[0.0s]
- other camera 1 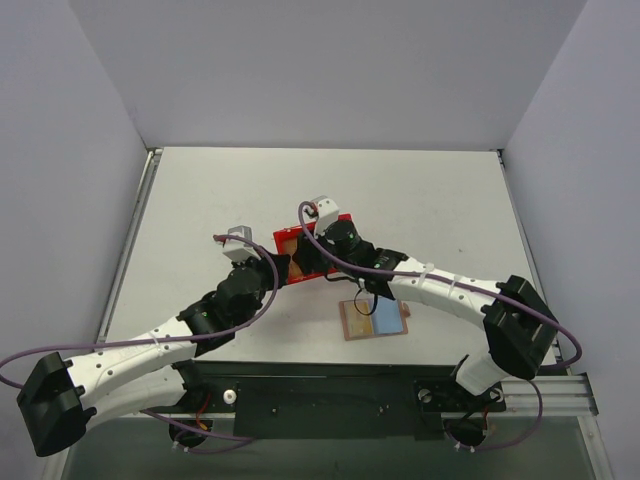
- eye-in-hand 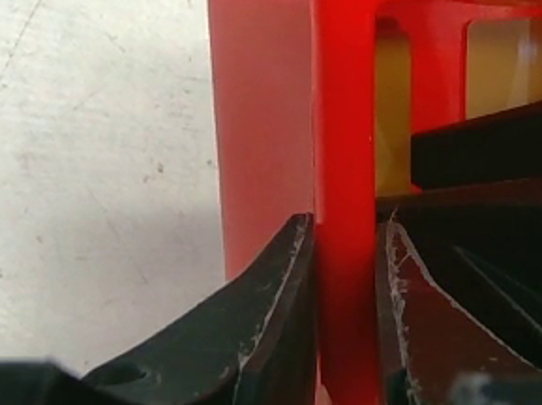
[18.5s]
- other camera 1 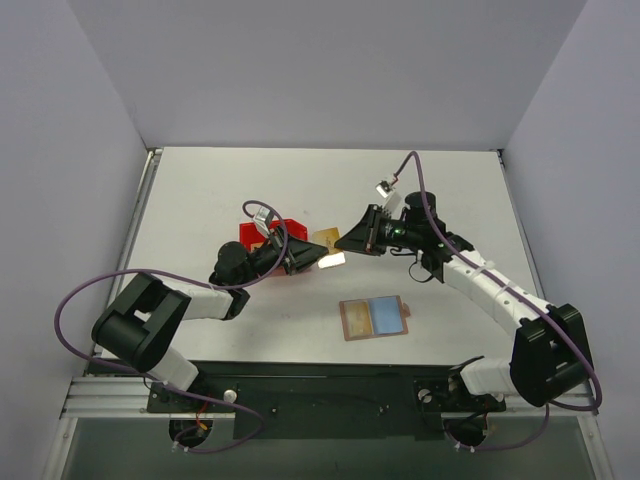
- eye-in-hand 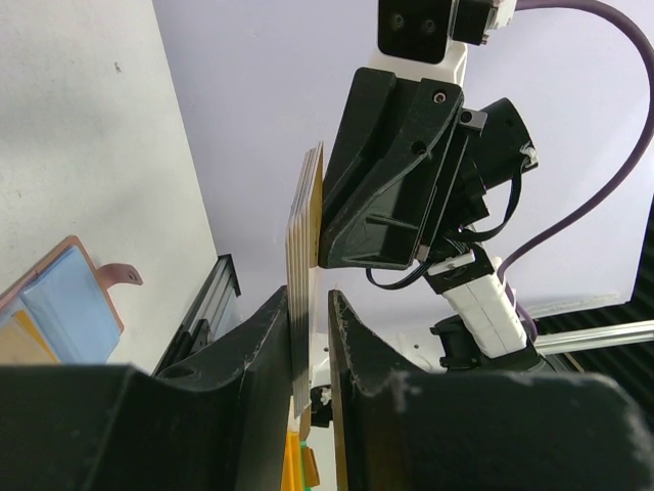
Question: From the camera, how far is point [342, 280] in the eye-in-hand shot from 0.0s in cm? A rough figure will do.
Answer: 13 cm

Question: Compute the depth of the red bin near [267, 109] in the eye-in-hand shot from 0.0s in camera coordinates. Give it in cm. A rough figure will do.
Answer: 18 cm

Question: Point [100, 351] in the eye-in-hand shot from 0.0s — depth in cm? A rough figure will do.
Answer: 30 cm

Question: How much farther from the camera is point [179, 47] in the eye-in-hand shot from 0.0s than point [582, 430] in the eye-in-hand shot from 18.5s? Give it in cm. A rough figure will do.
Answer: 33 cm

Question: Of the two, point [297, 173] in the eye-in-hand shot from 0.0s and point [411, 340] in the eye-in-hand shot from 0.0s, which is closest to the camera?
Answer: Point [411, 340] in the eye-in-hand shot from 0.0s

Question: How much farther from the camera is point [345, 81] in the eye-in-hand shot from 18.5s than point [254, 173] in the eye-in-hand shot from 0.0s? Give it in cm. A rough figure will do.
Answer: 48 cm

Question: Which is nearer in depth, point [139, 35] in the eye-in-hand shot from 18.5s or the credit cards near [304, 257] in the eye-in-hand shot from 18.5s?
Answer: The credit cards near [304, 257] in the eye-in-hand shot from 18.5s

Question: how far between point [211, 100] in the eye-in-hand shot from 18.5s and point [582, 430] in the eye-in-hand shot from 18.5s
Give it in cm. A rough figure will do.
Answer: 73 cm

